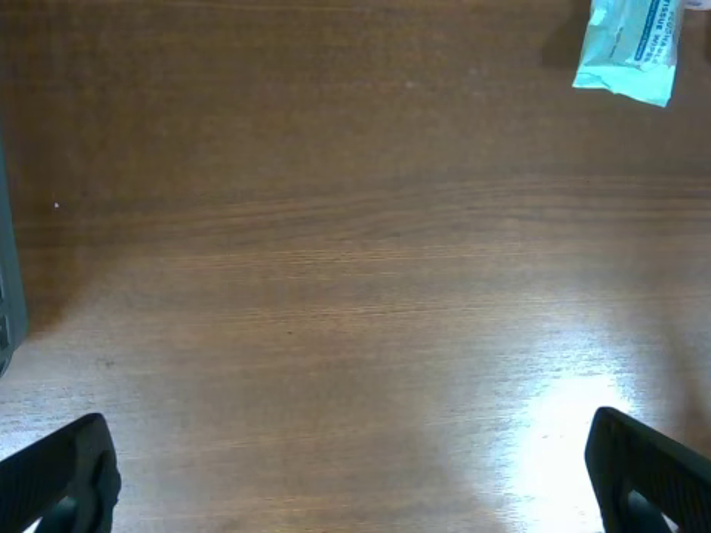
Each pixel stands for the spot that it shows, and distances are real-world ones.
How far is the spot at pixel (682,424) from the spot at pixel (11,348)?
56.9 centimeters
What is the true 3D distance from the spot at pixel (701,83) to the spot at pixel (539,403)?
29.7 centimeters
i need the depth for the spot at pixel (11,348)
34.3 centimeters
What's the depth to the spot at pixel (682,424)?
44.3 centimeters
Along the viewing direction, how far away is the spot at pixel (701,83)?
38.8 centimeters
